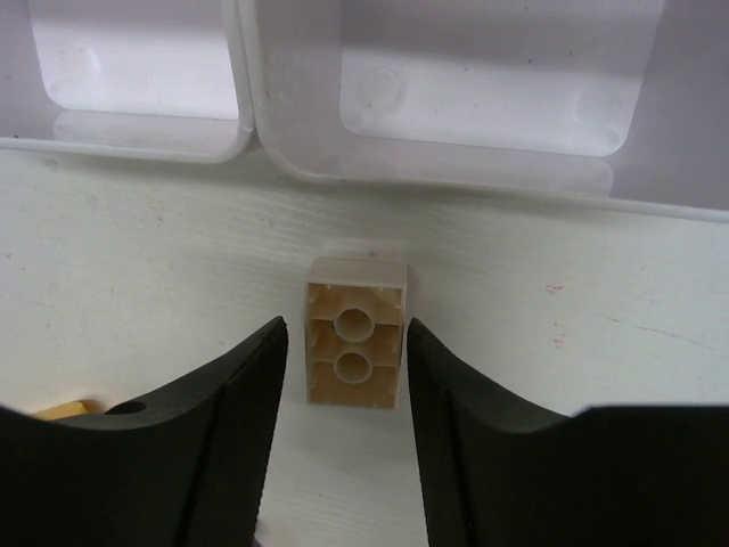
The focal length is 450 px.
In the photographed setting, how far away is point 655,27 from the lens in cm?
12.2

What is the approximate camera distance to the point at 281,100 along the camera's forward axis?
76mm

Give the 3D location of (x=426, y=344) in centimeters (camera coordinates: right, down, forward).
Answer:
(1.6, 1.7, 11.9)

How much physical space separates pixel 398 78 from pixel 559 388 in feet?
0.42

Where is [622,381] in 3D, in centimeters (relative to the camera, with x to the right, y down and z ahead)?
(9.8, 3.8, 16.8)

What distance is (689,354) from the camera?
6.36 inches

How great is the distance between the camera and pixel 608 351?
0.16 meters

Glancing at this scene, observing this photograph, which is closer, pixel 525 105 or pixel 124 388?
pixel 525 105

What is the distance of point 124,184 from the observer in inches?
6.07

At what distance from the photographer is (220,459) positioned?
0.266ft

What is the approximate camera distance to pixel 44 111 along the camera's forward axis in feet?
0.47

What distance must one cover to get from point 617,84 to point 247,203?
12.1cm

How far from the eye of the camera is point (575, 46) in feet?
0.41

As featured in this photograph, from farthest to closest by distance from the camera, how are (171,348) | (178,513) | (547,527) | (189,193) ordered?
(171,348) → (189,193) → (178,513) → (547,527)

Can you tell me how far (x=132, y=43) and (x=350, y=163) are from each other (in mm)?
76

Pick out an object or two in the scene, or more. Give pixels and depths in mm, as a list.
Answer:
- containers [245,114]: 72 mm

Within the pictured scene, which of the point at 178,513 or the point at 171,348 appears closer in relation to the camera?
the point at 178,513

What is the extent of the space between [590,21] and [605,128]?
0.098 ft
